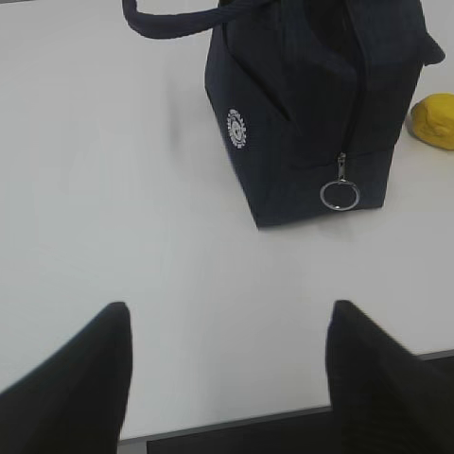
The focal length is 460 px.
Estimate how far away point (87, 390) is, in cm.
8.7
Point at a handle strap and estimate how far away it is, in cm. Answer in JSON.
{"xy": [168, 26], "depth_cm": 32.8}
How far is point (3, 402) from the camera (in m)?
0.08
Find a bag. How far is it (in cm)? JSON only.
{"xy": [311, 79], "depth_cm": 30.7}
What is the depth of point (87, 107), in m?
0.52
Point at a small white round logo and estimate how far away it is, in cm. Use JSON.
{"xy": [235, 125], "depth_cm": 41.5}
